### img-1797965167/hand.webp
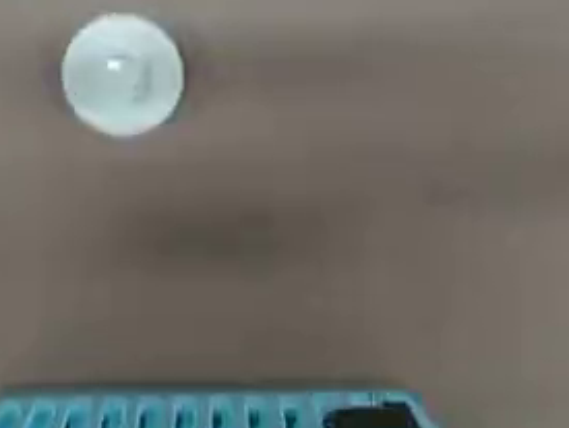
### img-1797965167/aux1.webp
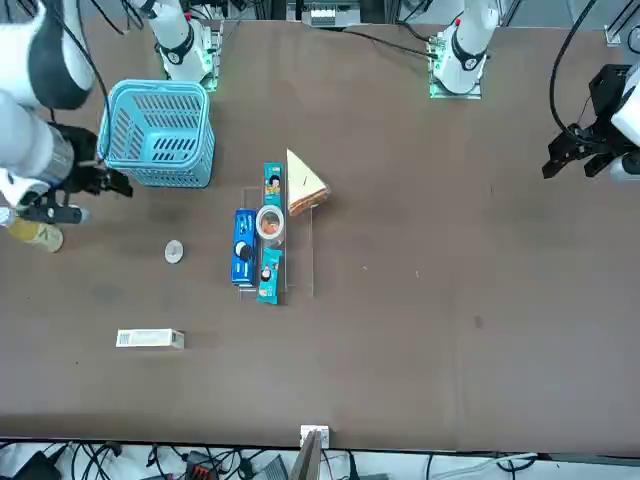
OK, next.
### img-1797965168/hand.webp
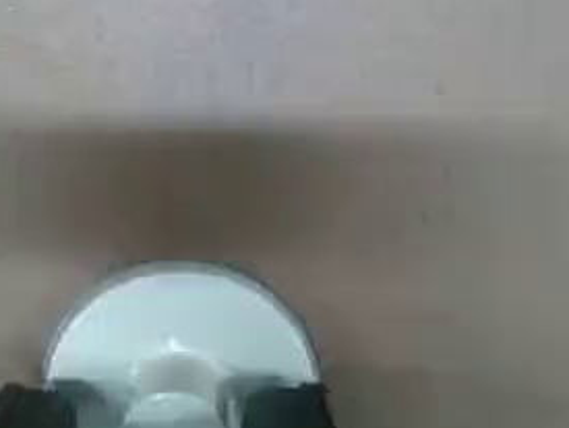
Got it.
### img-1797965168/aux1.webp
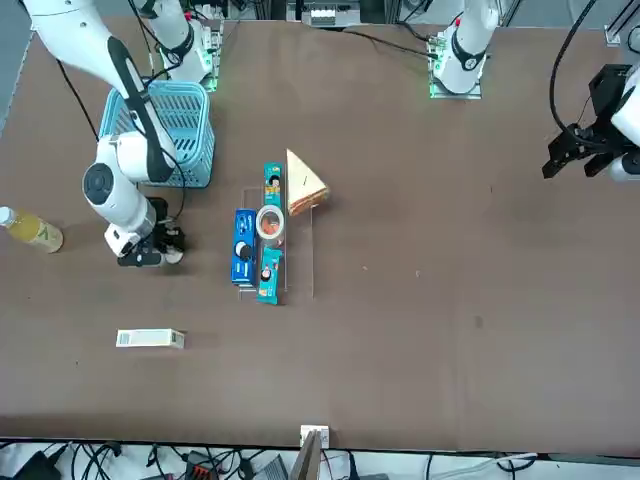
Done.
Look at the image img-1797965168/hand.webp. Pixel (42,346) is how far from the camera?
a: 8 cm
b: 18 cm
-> b
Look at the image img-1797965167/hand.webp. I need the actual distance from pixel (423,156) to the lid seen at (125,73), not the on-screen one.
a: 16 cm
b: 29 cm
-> a
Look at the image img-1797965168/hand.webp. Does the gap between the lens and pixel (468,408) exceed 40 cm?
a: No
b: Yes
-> a
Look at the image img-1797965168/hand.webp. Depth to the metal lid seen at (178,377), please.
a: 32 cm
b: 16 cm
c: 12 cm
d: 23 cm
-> b
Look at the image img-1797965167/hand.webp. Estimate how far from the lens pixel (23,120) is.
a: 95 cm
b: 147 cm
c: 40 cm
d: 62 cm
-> c
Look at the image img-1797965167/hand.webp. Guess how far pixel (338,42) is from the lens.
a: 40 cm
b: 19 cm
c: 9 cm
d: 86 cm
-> a
